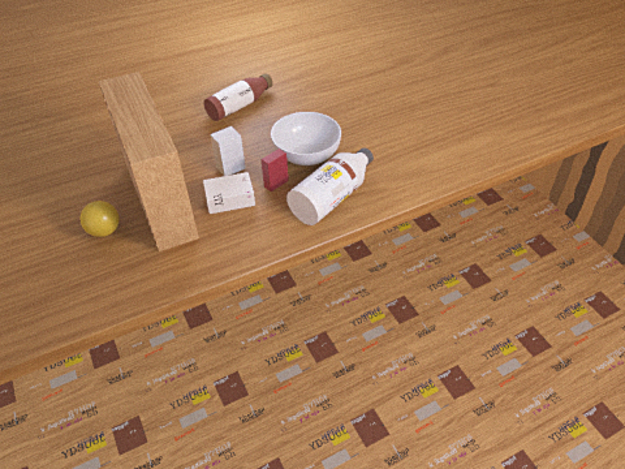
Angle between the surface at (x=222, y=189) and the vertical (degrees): 90
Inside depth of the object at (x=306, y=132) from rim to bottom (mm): 49
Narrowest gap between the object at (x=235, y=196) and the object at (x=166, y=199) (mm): 32
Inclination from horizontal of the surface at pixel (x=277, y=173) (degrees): 90
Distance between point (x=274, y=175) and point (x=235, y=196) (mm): 78
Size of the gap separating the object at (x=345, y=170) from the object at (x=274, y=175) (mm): 53
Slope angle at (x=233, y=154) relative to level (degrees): 90
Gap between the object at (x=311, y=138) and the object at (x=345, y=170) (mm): 17
